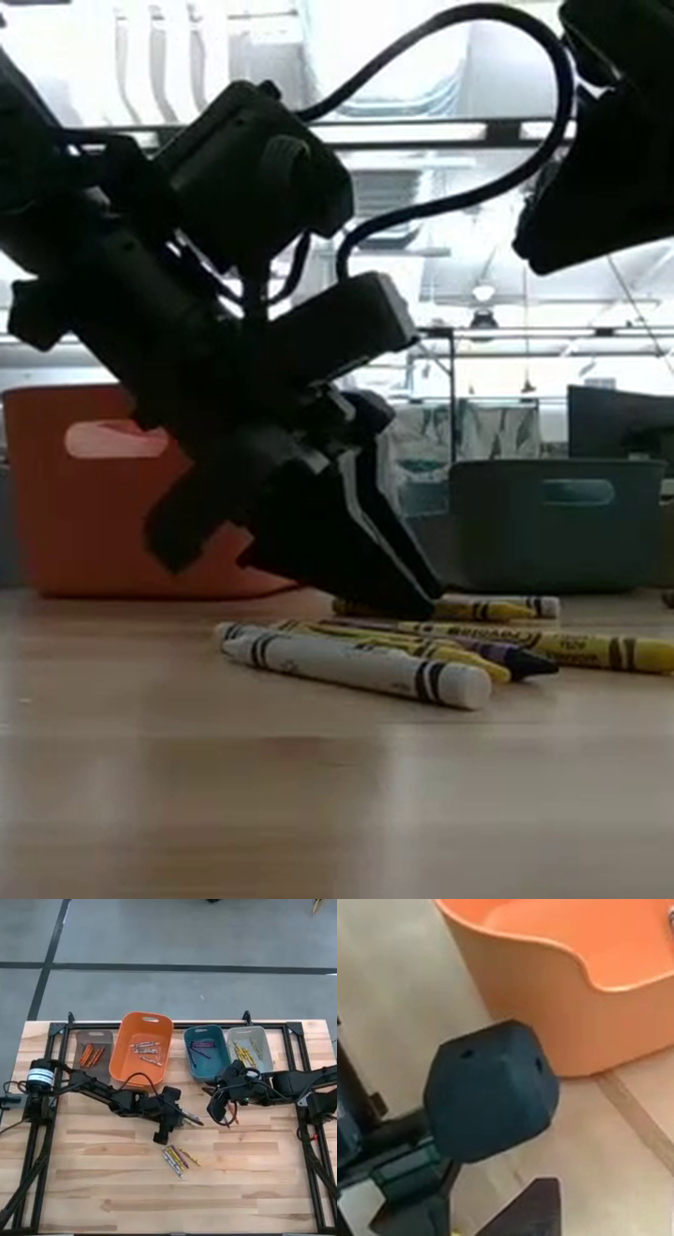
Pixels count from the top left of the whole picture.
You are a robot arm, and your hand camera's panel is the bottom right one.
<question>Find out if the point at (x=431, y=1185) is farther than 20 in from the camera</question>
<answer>no</answer>
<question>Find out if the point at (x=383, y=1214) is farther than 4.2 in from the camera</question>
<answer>yes</answer>
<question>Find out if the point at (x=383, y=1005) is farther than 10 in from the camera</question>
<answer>yes</answer>
